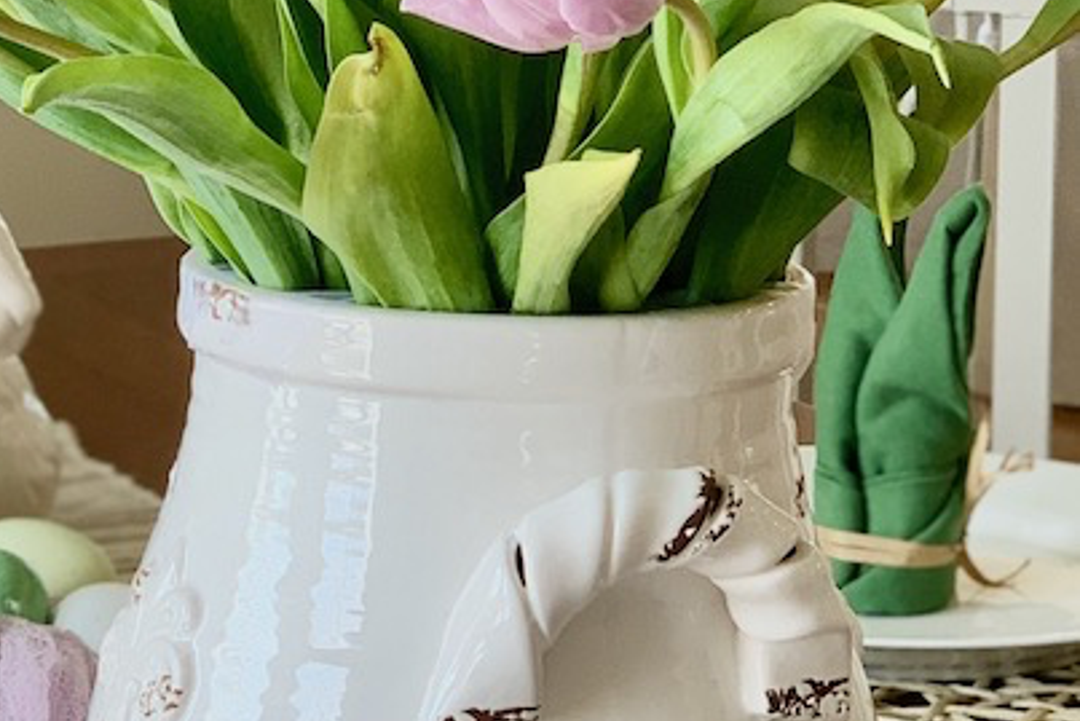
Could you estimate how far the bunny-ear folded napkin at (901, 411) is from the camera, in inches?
77.4 in
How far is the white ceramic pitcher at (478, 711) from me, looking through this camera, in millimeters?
1417 mm
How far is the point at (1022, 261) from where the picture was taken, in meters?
2.431 m
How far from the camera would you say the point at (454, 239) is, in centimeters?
143.4 cm
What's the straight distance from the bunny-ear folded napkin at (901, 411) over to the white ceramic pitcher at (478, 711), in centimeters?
58.8 cm
